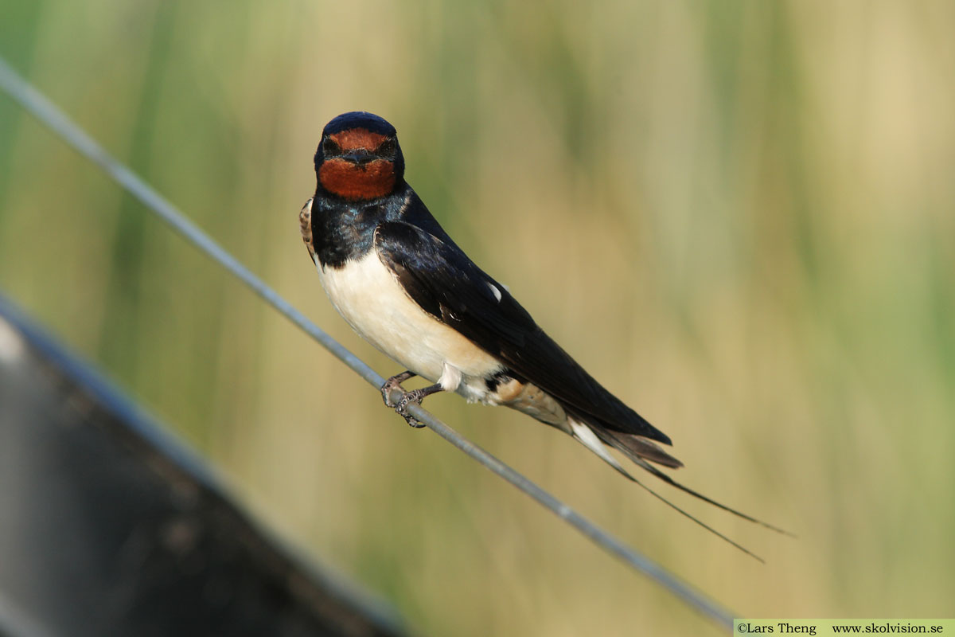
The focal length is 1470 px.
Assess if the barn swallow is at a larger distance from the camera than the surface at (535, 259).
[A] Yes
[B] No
B
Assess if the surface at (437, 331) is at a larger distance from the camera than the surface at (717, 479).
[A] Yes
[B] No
B
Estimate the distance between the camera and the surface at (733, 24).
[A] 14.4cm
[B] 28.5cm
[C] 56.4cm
C
